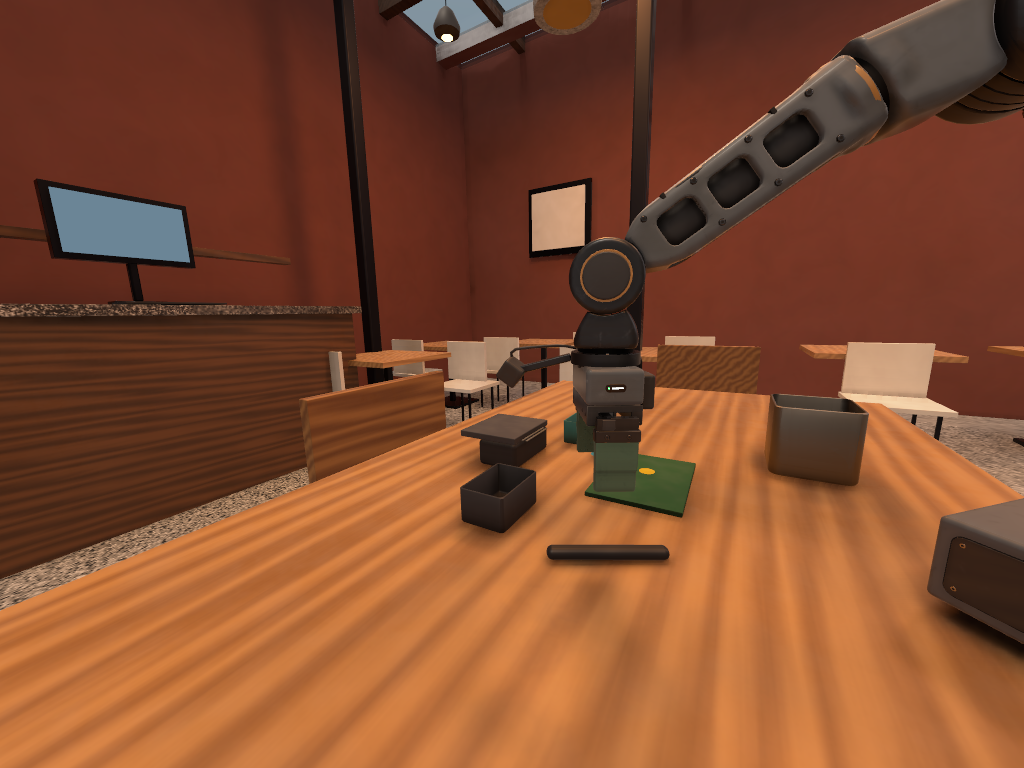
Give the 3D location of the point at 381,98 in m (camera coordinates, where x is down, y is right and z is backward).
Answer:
(-3.285, -1.502, -4.379)

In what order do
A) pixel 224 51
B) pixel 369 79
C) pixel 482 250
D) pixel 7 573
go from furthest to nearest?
pixel 482 250 > pixel 369 79 > pixel 224 51 > pixel 7 573

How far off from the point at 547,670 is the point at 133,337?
96.62 inches

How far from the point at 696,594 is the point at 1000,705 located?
7.74 inches

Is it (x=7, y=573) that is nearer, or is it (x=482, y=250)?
(x=7, y=573)

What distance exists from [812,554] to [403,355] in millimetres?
3021

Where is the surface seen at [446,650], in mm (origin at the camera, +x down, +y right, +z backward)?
(226, -56, -323)

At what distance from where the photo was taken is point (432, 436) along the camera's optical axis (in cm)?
89.6

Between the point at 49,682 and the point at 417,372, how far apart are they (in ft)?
12.04

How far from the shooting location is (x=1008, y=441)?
9.388 ft

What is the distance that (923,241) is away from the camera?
11.482 ft

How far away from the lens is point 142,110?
2.67m

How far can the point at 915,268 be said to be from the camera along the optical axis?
355.4 cm

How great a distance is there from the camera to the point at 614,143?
4670 millimetres

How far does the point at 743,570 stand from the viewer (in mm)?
414

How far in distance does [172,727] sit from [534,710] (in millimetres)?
254

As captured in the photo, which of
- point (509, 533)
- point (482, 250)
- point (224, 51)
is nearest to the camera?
point (509, 533)

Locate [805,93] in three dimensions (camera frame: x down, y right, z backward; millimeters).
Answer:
(-220, 223, -289)

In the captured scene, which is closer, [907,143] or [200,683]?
[200,683]

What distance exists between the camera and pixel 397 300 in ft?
15.77

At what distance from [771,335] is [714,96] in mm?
2652

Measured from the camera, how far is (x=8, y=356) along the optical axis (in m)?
1.53

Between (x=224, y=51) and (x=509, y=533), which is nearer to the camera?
(x=509, y=533)
